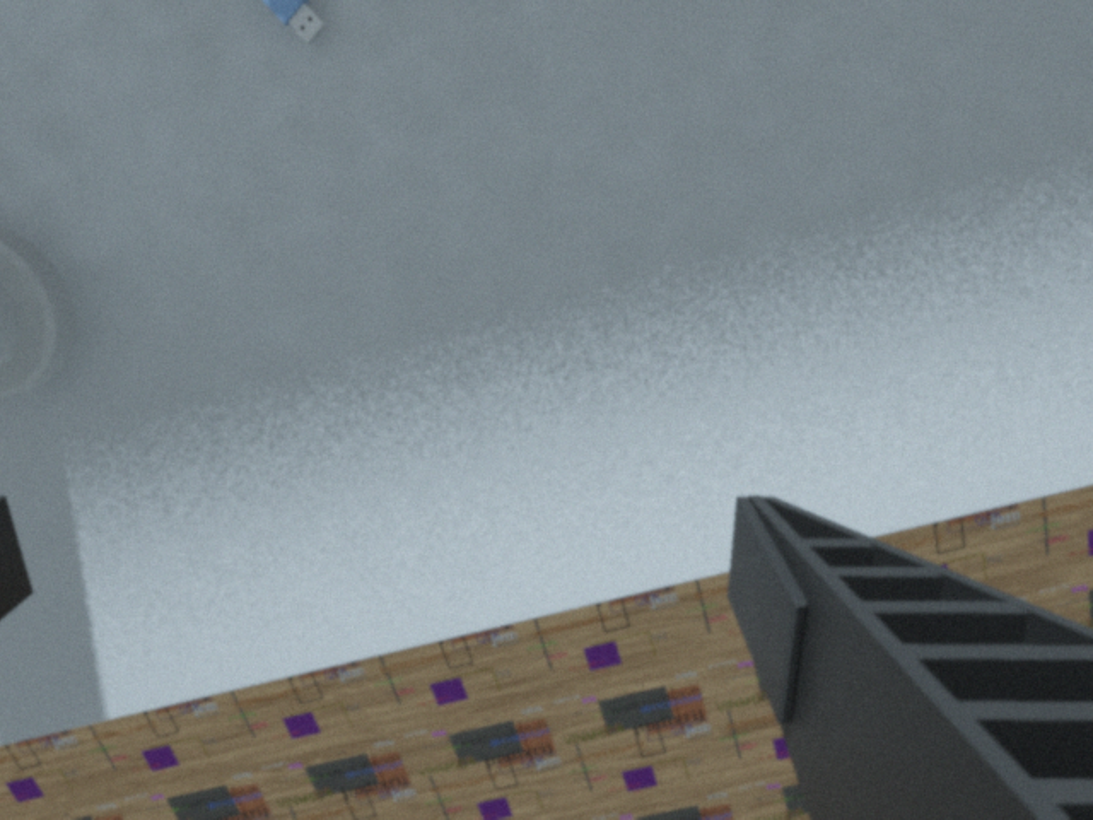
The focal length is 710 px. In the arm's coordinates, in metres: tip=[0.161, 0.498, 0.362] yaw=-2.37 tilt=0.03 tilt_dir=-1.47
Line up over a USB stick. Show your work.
USB stick: pixel (298, 17)
Where the gripper would land: (492, 276)
Error right in the image ≈ -0.086 m
Error up in the image ≈ 0.120 m
Image right, in the arm's axes = (cos(yaw), sin(yaw)) = (cos(-2.37), sin(-2.37)) = (-0.717, -0.697)
Image up, in the arm's axes = (-sin(yaw), cos(yaw)) = (0.697, -0.717)
Move = error right · image right + error up · image up = -0.086 · (-0.717, -0.697) + 0.120 · (0.697, -0.717) = (0.145, -0.026) m
Goal = tip + move = (0.161, 0.498) + (0.145, -0.026) = (0.306, 0.472) m
Length of the move = √(0.145² + (-0.026)²) = 0.147 m
Lined up before the move (within 0.02 m)? 0.147 ≥ 0.02, so no
